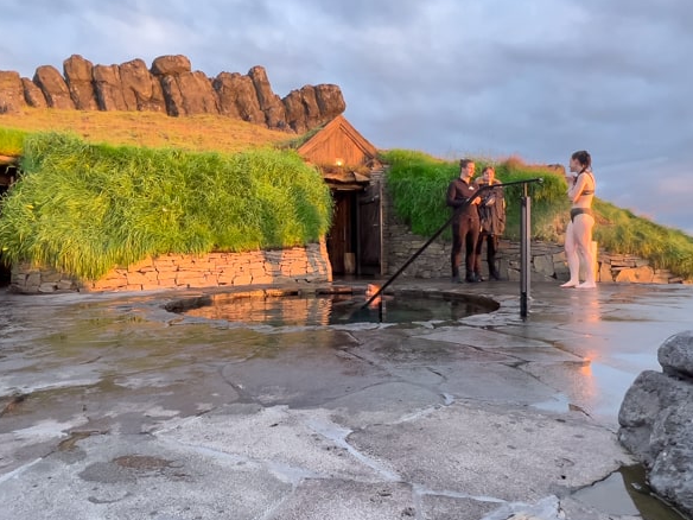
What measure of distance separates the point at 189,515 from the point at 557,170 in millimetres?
11626

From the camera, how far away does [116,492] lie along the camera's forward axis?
136 cm

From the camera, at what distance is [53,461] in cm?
154

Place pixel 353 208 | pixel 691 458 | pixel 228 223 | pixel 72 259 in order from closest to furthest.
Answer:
pixel 691 458
pixel 72 259
pixel 228 223
pixel 353 208

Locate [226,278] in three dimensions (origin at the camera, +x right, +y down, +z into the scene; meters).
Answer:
(-2.42, 0.35, 9.20)

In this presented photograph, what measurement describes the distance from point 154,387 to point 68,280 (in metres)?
6.83

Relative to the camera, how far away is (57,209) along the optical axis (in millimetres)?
7916

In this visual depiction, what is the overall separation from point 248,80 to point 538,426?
194ft

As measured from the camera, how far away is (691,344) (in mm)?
1552

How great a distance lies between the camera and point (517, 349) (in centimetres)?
311

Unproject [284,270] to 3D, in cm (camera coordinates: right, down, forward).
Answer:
(-135, 20, 987)

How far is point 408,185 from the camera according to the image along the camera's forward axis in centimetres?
1181

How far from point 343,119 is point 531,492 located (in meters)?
14.5

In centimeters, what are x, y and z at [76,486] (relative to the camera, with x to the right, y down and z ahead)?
(-81, 67, 139)

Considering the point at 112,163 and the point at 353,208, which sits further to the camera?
the point at 353,208

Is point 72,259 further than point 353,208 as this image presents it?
No

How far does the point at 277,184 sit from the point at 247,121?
4626 cm

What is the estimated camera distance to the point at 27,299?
269 inches

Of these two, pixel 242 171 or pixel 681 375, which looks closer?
pixel 681 375

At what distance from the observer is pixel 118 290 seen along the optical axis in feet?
26.5

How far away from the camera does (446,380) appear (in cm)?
243

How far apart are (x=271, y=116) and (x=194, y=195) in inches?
1913

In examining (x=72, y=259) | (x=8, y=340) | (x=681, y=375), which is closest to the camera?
(x=681, y=375)
